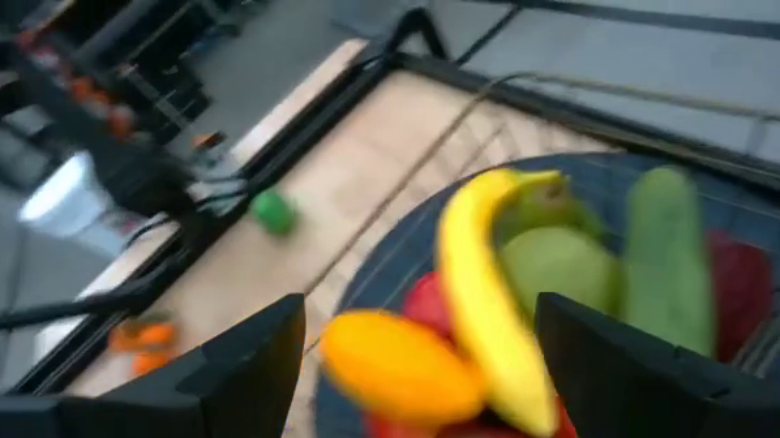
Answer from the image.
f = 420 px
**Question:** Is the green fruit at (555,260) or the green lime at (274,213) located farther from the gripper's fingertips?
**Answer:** the green lime

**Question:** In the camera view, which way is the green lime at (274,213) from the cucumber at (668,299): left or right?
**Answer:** left

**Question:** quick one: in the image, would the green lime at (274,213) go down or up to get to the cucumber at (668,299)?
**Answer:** down

